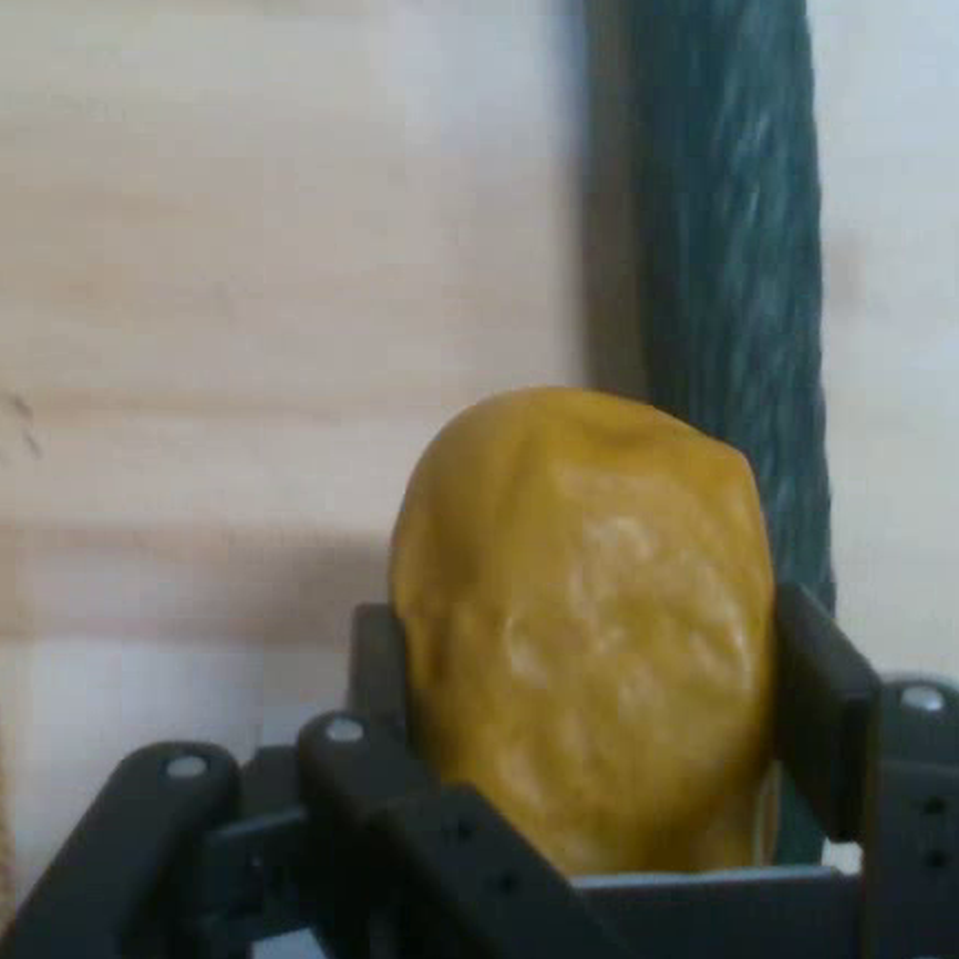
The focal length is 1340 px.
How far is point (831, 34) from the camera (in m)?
0.318
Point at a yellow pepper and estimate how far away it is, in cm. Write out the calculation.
Pixel: (583, 568)
Edges: (406, 631), (769, 631)
Size in pixels = 769 - 406 = 363 px
Actual size: about 4.4 cm
Depth = focal length * actual size / size in pixels = 1340 * 4.4 / 363 = 16.2 cm
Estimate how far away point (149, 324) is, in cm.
29.3
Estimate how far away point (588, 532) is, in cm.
16.2
